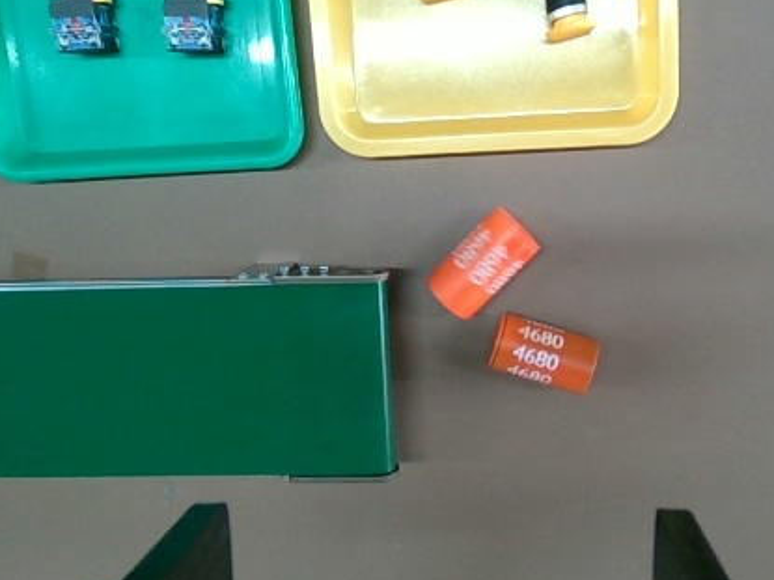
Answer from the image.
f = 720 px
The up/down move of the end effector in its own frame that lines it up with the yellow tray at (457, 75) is 158mm up.
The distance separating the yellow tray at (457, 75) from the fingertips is 439mm.
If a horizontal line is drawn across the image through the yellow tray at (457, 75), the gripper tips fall below it.
